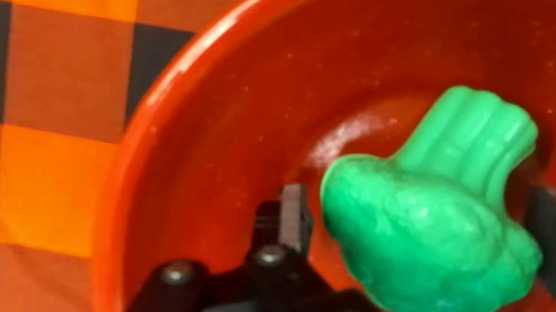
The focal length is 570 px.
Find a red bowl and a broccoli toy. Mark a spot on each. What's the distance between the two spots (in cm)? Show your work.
Red bowl: pixel (185, 62), depth ≈ 12.4 cm
Broccoli toy: pixel (434, 214), depth ≈ 12.8 cm
Gap across the image ≈ 6.4 cm
Depth gap = 12.8 - 12.4 = 0.4 cm
Total distance = sqrt(gap across the image^2 + depth gap^2) = sqrt(6.4^2 + 0.4^2) = 6.4 cm
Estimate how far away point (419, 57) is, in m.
0.155
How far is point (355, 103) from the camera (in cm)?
16.9
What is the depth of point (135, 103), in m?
0.184
